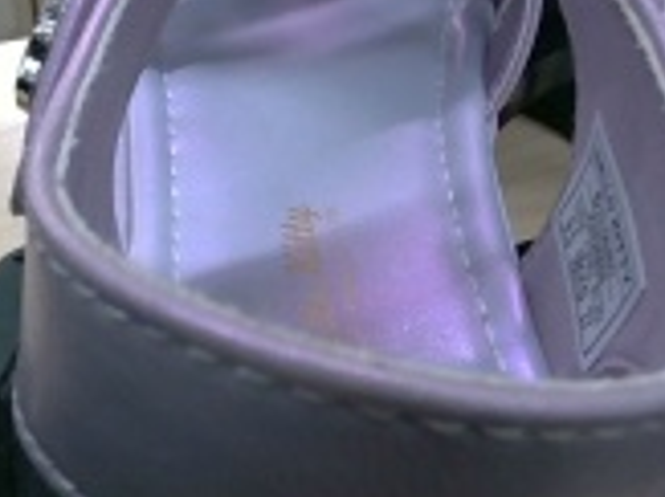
Between pixel (x=638, y=303) and pixel (x=552, y=164), which is further from where the shot was taken?
pixel (x=552, y=164)
How far is pixel (x=597, y=344) to pixel (x=552, y=164)?
14.4 inches
what is distance of pixel (x=618, y=283) to the camera
3.3 inches
How far away does pixel (x=597, y=344) sit from the point where this was shot?
3.4 inches
